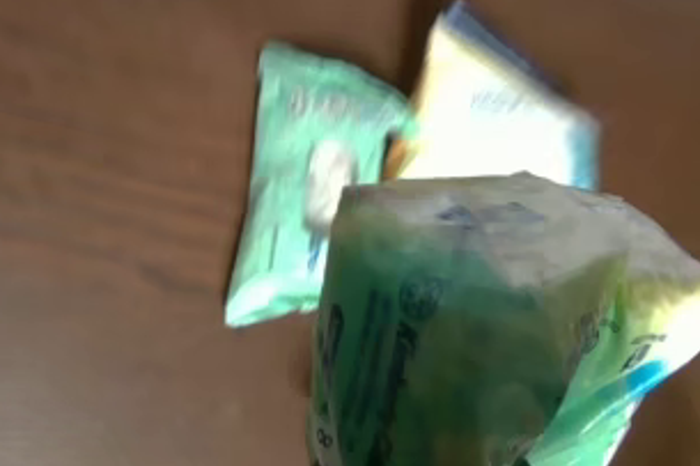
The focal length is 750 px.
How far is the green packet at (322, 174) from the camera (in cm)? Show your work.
Physical size ≈ 11.3 cm
Endpoints: (304, 309), (338, 62)
Size in pixels = √((338 - 304)² + (309 - 62)²) = 249 px
Distance from the camera = focal length × physical size / size in pixels = 750 × 11.3 / 249 = 34.0 cm
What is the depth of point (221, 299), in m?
0.34
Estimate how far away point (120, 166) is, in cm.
31.1
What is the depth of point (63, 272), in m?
0.30
